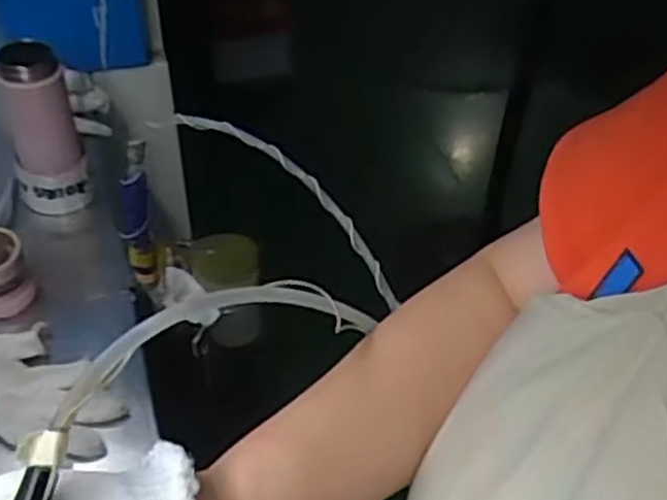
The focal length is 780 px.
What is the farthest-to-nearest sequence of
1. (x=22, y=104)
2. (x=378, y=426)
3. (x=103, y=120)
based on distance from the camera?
(x=103, y=120)
(x=22, y=104)
(x=378, y=426)

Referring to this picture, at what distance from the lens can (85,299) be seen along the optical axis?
830mm

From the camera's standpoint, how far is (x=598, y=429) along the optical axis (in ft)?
0.743

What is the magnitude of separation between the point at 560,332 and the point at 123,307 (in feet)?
2.063

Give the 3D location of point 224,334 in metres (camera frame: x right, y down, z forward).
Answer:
(-0.134, 0.105, 0.967)

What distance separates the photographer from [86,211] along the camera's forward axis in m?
0.920

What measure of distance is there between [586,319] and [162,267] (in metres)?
0.643

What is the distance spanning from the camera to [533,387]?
10.31 inches

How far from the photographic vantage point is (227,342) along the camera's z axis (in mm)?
981

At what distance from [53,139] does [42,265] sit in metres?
0.169

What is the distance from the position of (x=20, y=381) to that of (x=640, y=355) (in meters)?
0.629

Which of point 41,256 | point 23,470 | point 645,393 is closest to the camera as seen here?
point 645,393

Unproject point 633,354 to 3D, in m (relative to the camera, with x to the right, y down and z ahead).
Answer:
(0.089, 0.031, 0.227)

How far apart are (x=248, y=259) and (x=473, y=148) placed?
1604 mm

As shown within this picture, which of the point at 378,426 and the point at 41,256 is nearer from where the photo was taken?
the point at 378,426

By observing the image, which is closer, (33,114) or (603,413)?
(603,413)

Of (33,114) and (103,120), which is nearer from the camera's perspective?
(33,114)

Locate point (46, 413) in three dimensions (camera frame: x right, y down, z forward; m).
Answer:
(-0.256, 0.147, 0.708)

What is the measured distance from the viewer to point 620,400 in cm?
22.4

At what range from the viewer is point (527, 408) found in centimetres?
25.8

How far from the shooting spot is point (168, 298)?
87.7 cm

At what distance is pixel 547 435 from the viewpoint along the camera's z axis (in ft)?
0.798

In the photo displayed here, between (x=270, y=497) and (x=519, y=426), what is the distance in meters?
0.097
